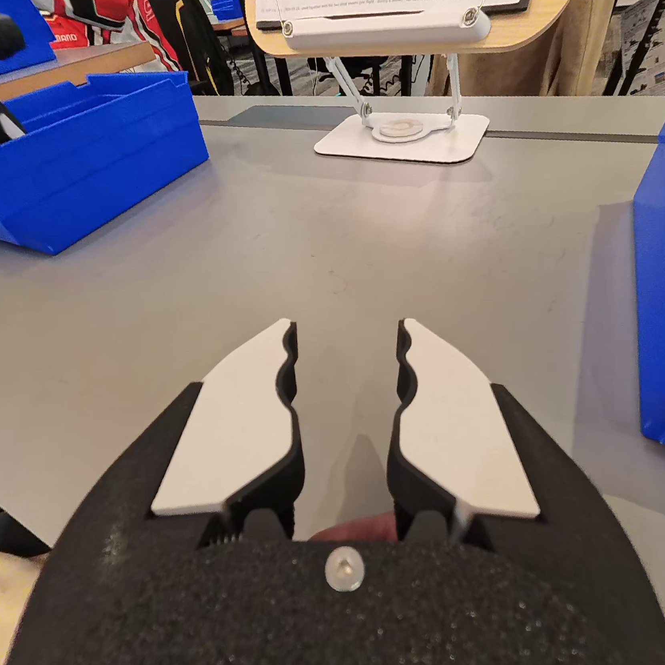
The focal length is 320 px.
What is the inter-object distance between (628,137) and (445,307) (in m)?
0.380

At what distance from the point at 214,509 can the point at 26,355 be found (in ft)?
1.016

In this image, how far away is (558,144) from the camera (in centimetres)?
40.0

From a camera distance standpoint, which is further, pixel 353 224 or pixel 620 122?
pixel 620 122

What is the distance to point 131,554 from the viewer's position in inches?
2.14

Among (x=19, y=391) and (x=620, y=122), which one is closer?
(x=19, y=391)

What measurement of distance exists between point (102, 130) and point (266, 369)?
0.433 meters

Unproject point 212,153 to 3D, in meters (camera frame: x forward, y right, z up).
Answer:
(0.542, -0.191, 0.284)

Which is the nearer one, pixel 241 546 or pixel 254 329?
pixel 241 546

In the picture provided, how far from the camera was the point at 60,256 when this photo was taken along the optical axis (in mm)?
377

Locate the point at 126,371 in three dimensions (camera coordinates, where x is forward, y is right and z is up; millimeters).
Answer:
(246, -152, -30)

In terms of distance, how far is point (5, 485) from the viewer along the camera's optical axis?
198mm

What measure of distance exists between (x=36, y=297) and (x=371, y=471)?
36.1 centimetres

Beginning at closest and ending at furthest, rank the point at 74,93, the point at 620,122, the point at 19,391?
the point at 19,391 < the point at 620,122 < the point at 74,93

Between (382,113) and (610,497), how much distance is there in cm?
59.8

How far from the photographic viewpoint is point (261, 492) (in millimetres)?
65

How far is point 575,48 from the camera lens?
3.805 ft

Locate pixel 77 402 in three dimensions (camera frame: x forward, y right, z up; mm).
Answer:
(233, -177, -50)

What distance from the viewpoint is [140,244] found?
14.65 inches

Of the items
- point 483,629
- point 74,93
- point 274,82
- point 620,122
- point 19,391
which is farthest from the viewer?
point 274,82

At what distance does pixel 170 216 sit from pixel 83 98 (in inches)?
12.24

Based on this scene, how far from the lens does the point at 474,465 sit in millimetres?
66

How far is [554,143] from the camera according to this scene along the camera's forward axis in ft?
1.324
